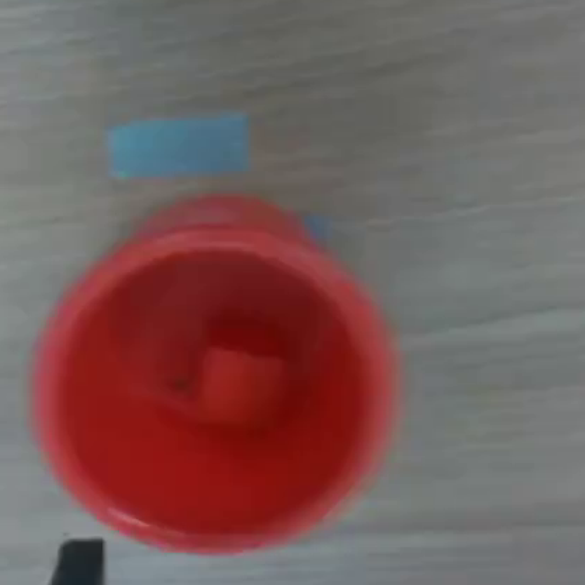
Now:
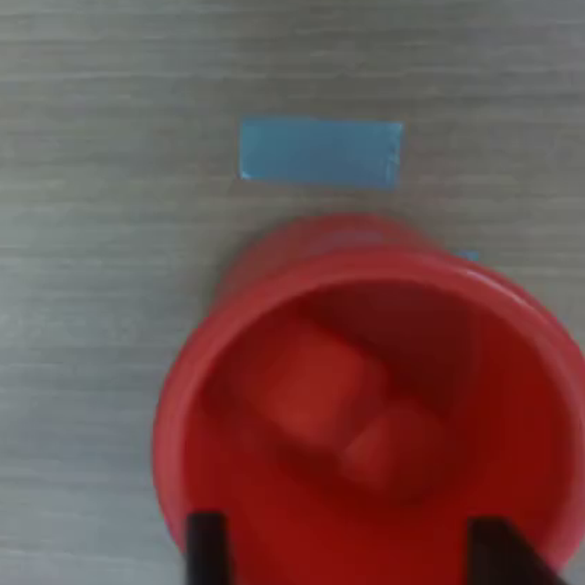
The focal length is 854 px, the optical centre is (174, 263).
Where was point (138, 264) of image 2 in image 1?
[42, 262]
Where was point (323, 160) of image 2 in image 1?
[182, 153]
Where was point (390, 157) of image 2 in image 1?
[238, 143]
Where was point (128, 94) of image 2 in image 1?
[8, 118]
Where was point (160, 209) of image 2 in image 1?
[53, 213]
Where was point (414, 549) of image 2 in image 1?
[288, 469]
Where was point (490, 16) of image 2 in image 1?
[298, 13]
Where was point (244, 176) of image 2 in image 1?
[119, 174]
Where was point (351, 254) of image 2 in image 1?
[171, 230]
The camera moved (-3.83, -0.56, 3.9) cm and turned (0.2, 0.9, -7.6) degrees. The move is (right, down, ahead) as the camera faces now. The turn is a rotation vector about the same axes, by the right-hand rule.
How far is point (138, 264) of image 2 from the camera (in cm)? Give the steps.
In image 1: (42, 262)
Lens distortion: small
Corrected for the turn = (42, 262) rotated by (-0.2, -0.9, 7.6) degrees = (29, 247)
Parallax in x = 29 − 138 = -109 px
Pixels from centre = 29 − 174 = -145 px
Depth = (focal length × move right − pixels from centre × move ahead) ÷ parallax = (854 × (-3.83) − (-145) × 3.9) ÷ (-109) = (-3270.82 − (-565.5)) ÷ (-109) = -2705.32 ÷ (-109) = 24.8 cm
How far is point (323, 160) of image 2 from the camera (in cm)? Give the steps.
In image 1: (182, 153)
Lens distortion: small
Corrected for the turn = (182, 153) rotated by (-0.2, -0.9, 7.6) degrees = (183, 157)
Parallax in x = 183 − 323 = -140 px
Pixels from centre = 183 − 174 = 9 px
Depth = (focal length × move right − pixels from centre × move ahead) ÷ parallax = (854 × (-3.83) − 9 × 3.9) ÷ (-140) = (-3270.82 − 35.1) ÷ (-140) = -3305.92 ÷ (-140) = 23.6 cm
